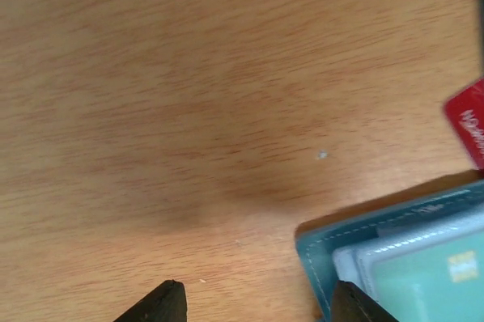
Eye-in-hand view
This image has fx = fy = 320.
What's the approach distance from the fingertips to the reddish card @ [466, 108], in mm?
Roughly 24 mm ahead of the tips.
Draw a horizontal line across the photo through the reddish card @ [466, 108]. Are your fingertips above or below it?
In the photo, the fingertips are below the reddish card @ [466, 108].
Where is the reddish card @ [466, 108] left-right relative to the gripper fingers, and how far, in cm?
Roughly 6.1 cm right.
